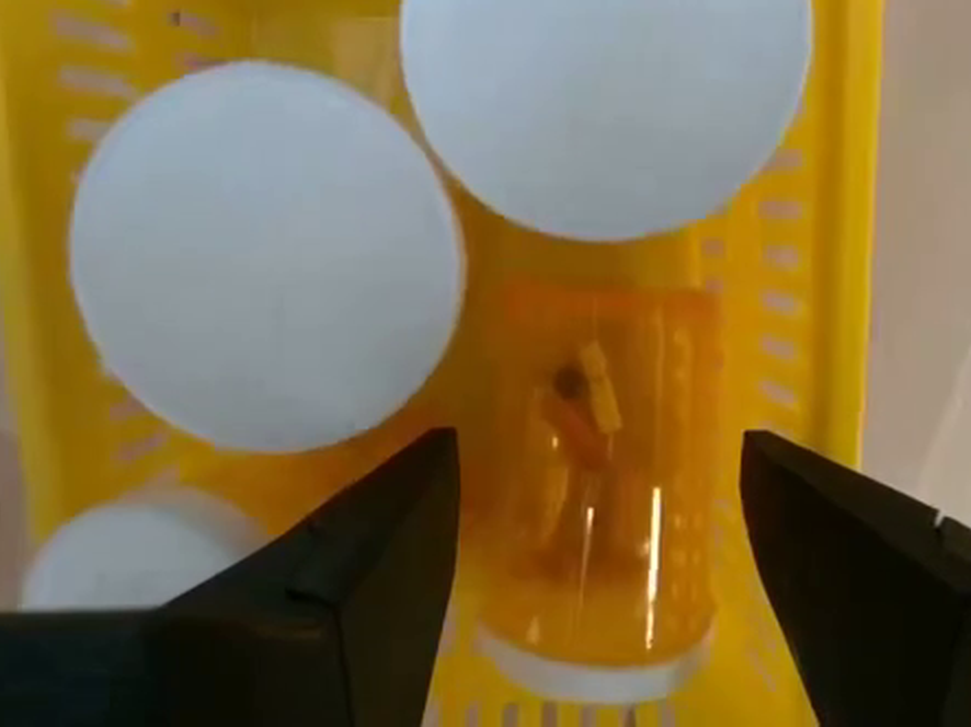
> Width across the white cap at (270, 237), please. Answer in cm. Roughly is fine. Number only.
4
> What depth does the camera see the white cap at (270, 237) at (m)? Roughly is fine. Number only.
0.08
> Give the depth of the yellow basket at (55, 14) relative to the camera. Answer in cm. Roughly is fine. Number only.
10
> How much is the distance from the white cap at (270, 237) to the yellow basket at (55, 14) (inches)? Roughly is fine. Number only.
2
